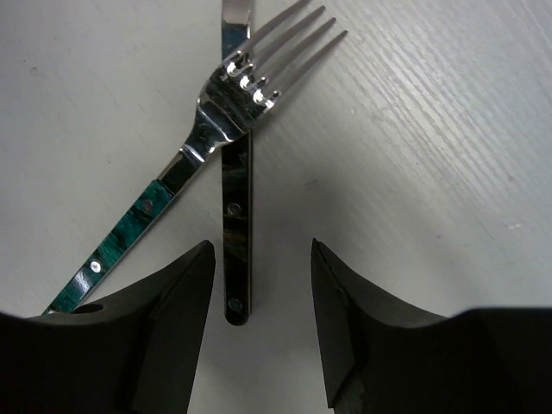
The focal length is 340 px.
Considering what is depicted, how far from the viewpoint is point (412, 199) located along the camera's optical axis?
0.455 feet

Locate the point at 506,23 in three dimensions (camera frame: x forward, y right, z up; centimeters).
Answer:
(11.9, 8.2, 6.7)

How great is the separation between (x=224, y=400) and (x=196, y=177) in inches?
4.76

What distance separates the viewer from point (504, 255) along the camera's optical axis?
0.448 ft

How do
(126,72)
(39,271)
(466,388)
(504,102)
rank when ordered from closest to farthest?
(466,388)
(504,102)
(126,72)
(39,271)

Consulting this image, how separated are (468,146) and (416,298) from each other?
0.221ft

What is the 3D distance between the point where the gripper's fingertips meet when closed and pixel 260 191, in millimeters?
26

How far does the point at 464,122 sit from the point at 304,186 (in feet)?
0.220

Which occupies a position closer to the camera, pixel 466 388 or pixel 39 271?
pixel 466 388

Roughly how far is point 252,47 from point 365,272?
4.16 inches

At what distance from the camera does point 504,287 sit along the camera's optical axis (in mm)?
139

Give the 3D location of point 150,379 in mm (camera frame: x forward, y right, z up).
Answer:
(74, -28, -37)

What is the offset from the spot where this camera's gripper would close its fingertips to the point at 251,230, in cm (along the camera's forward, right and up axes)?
(0.5, -0.5, 0.8)

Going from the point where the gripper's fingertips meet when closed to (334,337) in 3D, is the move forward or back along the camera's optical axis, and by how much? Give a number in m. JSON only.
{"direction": "back", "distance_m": 0.060}

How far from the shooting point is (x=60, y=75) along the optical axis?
157 millimetres

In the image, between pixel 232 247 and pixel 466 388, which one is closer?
pixel 466 388

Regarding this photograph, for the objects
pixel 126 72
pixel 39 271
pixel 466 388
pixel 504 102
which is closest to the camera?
pixel 466 388

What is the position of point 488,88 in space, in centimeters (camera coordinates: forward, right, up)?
(12.4, 7.9, 4.6)

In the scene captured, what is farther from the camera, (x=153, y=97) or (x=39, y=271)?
(x=39, y=271)

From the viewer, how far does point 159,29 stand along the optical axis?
14.3cm

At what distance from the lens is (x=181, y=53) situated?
14.4cm

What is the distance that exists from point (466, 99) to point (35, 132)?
19.6 cm

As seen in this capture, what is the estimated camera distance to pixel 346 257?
5.89 inches

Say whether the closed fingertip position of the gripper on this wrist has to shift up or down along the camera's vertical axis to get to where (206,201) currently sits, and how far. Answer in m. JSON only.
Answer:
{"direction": "up", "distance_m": 0.022}

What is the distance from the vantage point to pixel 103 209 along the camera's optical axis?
6.63 inches

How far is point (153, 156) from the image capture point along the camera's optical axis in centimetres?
15.7

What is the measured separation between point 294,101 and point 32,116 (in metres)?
0.131
